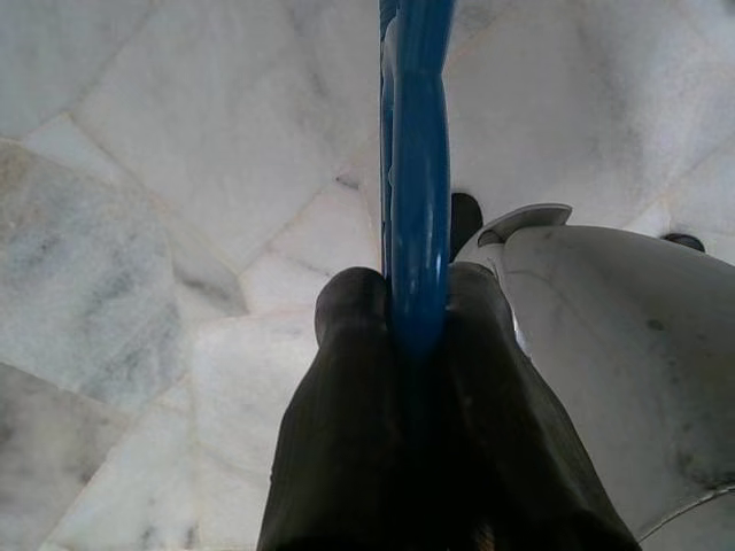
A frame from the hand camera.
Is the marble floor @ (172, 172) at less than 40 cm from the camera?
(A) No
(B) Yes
(A) No
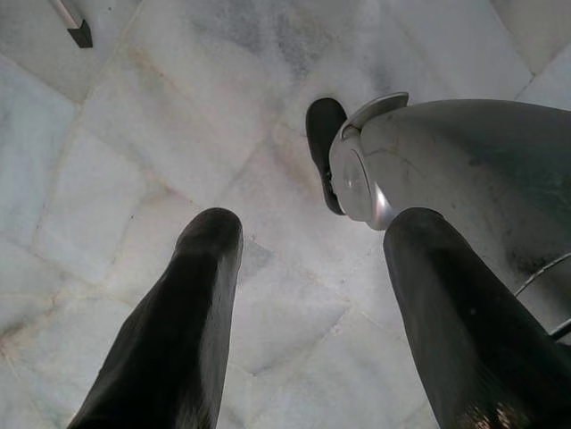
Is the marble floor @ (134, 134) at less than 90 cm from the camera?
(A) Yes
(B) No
(A) Yes
